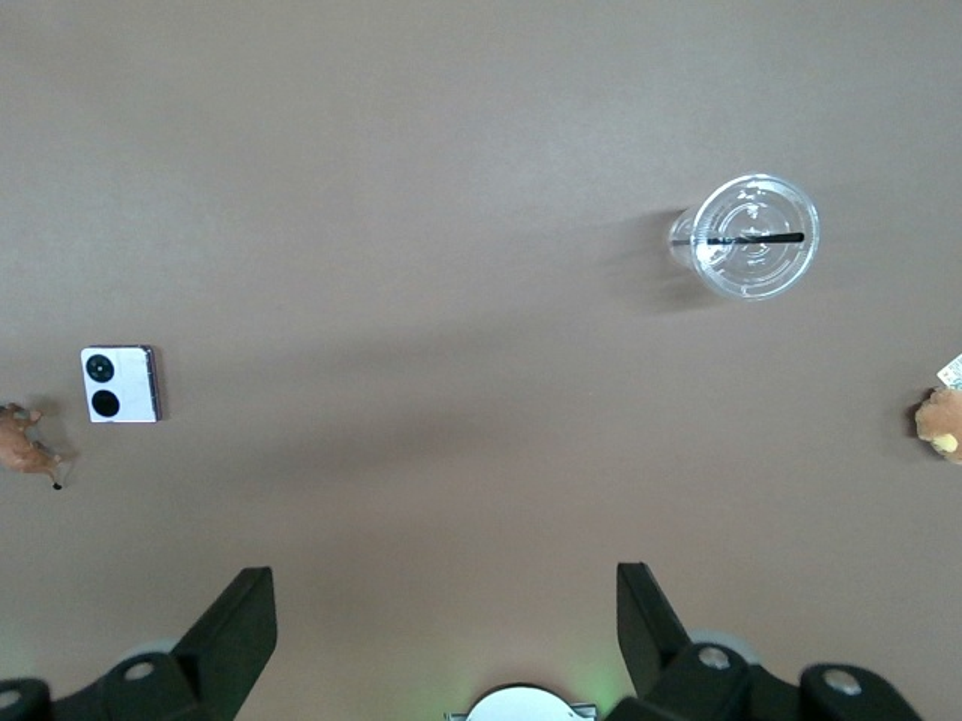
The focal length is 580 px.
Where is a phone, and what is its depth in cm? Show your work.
Location: (121, 386)
Edge pixels: (116, 346), (125, 422)
Apparent size = sqrt((125 - 116)**2 + (422 - 346)**2) = 77 px
Actual size ~ 8.5 cm
Depth = focal length * actual size / apparent size = 580 * 8.5 / 77 = 64.0 cm
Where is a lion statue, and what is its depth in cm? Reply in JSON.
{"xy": [27, 442], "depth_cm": 63.4}
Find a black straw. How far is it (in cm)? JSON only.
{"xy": [746, 239], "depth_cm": 45.8}
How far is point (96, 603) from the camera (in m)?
0.708
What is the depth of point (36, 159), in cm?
59.6
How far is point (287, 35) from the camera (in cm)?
55.9
